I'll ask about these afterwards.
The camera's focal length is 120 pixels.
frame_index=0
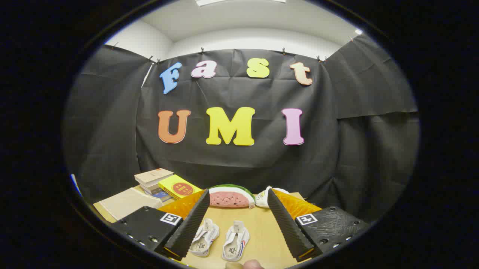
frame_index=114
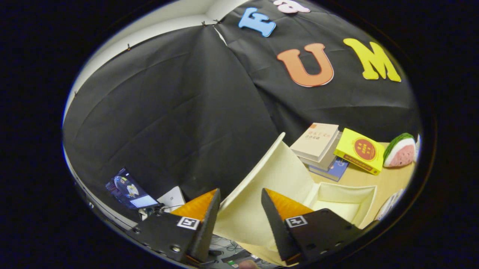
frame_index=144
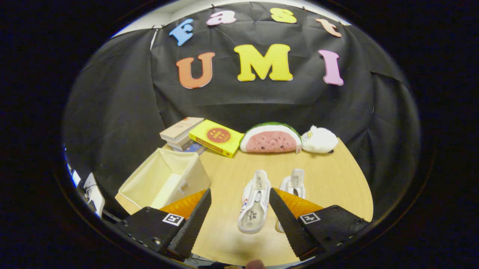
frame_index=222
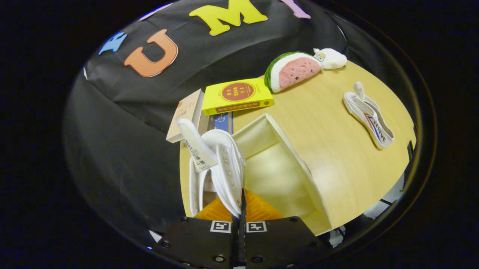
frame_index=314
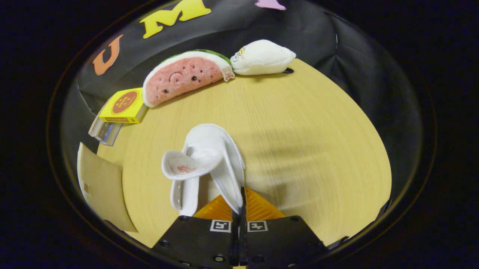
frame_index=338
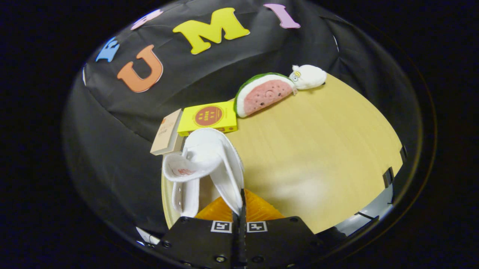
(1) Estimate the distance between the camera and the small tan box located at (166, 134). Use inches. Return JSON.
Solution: {"result_in": 19.4}
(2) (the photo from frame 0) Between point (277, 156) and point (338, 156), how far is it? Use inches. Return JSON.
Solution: {"result_in": 21.5}
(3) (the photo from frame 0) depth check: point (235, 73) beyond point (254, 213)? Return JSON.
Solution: {"result": true}
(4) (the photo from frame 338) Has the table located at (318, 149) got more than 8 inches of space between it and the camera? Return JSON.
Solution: {"result": true}
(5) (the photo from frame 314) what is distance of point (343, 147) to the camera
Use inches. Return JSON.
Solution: {"result_in": 6.4}
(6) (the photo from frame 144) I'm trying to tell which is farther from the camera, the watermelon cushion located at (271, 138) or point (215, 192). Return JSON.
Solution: {"result": "watermelon cushion located at (271, 138)"}
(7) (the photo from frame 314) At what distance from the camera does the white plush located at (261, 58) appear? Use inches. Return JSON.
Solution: {"result_in": 9.5}
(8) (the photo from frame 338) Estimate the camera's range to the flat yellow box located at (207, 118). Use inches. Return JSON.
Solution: {"result_in": 20.0}
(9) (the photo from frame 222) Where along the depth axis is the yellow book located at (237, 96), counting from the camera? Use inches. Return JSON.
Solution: {"result_in": 17.0}
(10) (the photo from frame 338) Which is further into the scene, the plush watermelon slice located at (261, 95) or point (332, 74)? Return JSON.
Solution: {"result": "point (332, 74)"}
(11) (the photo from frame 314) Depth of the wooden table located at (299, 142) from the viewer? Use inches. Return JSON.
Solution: {"result_in": 7.3}
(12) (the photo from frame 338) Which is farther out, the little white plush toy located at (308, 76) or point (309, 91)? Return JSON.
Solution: {"result": "point (309, 91)"}
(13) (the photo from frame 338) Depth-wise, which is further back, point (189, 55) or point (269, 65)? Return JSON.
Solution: {"result": "point (269, 65)"}
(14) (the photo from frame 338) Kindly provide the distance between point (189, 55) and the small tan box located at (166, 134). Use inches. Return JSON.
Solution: {"result_in": 19.9}
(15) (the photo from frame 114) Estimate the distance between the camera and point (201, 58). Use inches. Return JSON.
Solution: {"result_in": 24.6}
